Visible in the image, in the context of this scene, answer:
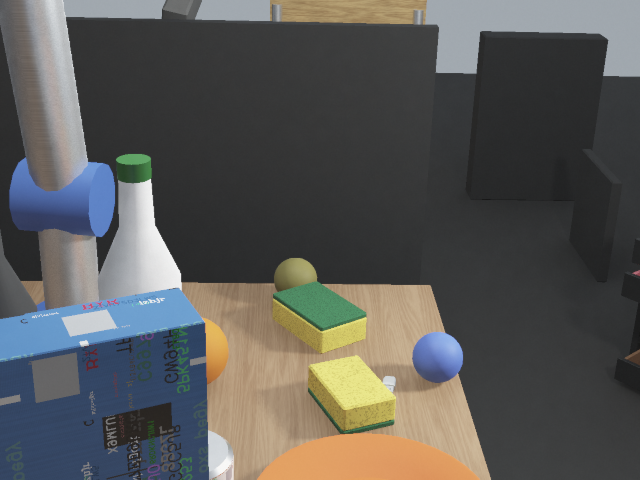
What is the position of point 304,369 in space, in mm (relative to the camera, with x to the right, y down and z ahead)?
(-18, 149, 1108)

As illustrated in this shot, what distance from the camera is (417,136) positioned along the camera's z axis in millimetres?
1403

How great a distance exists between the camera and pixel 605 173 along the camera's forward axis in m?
2.90

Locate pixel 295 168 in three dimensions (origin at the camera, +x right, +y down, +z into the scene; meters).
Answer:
(-0.036, -0.105, 1.417)

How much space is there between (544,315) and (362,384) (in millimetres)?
1836

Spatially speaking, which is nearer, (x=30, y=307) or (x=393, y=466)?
(x=30, y=307)

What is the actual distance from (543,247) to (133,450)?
8.915 feet

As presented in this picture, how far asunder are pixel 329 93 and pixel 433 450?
23.99 inches

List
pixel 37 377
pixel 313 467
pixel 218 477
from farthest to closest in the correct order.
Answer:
pixel 313 467
pixel 218 477
pixel 37 377

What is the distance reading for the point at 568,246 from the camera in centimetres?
321.3

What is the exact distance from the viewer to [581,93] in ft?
11.29

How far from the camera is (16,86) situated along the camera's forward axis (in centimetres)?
98.6

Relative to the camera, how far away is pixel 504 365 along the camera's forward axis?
98.02 inches

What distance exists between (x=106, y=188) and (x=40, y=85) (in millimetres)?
157

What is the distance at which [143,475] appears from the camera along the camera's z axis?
0.64 meters

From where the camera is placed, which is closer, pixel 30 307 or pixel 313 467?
pixel 30 307

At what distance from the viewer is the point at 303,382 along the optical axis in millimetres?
1082

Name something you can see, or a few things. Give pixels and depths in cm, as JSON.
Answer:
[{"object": "sponge", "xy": [319, 316], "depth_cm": 115.0}]
